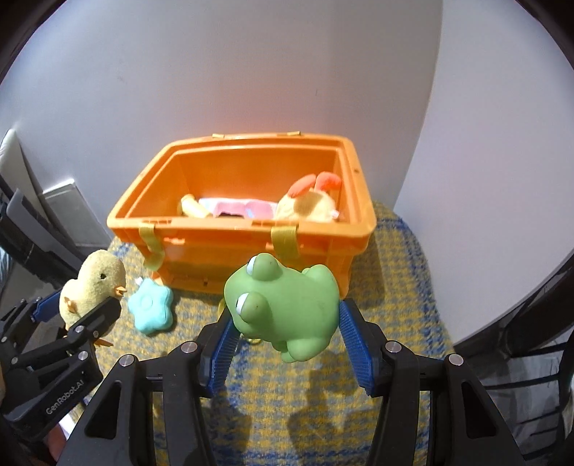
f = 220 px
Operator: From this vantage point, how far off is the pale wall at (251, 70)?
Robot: That's 10.9 in.
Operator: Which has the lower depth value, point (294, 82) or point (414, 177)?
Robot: point (294, 82)
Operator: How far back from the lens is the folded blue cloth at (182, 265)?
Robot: This photo doesn't show any folded blue cloth.
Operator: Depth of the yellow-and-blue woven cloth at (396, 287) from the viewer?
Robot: It's 11.3 in away.
